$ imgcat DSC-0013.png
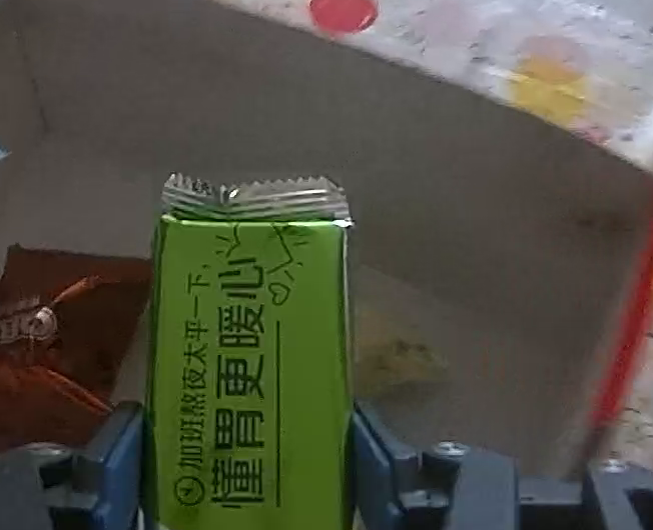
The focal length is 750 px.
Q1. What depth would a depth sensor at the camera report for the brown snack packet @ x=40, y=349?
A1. 23.6 centimetres.

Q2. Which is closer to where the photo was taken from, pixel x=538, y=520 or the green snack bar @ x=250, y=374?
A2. Pixel x=538, y=520.

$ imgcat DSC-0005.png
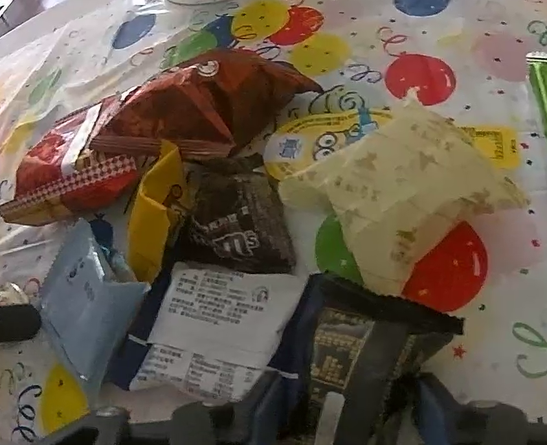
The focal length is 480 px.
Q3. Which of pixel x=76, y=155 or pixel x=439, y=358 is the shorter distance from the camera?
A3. Pixel x=439, y=358.

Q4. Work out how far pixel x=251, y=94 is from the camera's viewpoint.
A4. 23.6 centimetres.

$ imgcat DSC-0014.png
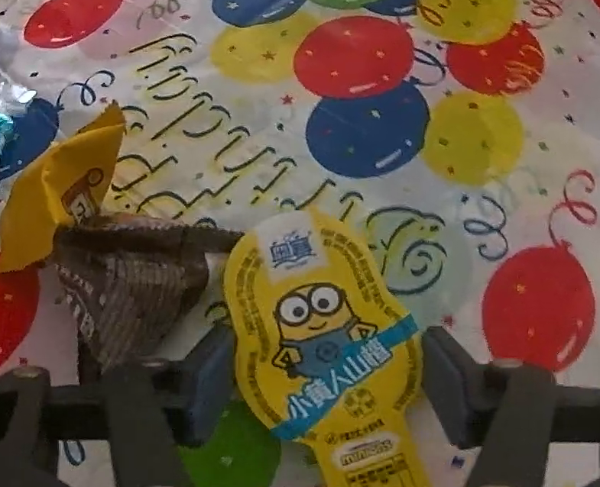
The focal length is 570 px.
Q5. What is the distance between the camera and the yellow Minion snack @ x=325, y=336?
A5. 14.5 centimetres.

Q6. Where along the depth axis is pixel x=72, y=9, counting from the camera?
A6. 24.3 centimetres.

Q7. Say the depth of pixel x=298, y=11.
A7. 23.5 centimetres.

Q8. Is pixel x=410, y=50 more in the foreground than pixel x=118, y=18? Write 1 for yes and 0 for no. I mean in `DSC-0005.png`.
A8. 1

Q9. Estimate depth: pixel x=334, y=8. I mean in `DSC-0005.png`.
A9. 32.4 centimetres.

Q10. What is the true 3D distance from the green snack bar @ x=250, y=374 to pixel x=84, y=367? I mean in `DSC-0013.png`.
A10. 12.9 centimetres.

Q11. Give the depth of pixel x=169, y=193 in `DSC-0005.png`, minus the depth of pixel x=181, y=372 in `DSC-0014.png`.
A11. 10.3 centimetres.

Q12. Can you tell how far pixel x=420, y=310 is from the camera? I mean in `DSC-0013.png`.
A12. 30.5 centimetres.

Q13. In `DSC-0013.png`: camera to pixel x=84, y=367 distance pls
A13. 24.9 centimetres.

